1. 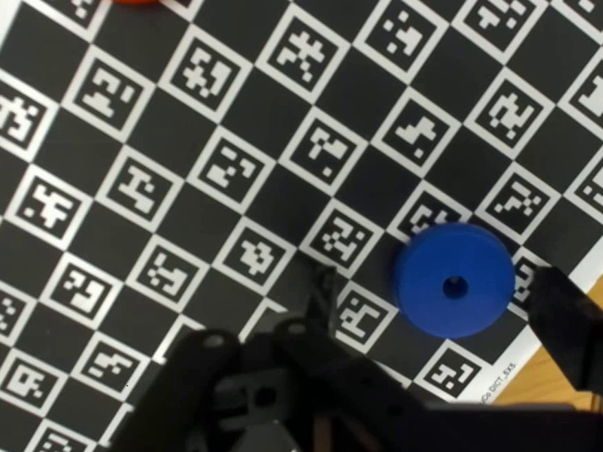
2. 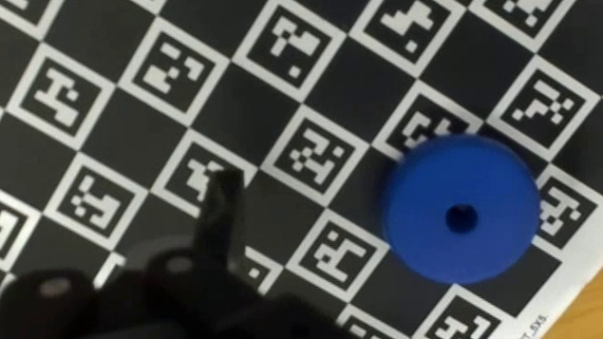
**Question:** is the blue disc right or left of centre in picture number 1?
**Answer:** right

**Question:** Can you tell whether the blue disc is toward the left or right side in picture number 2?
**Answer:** right

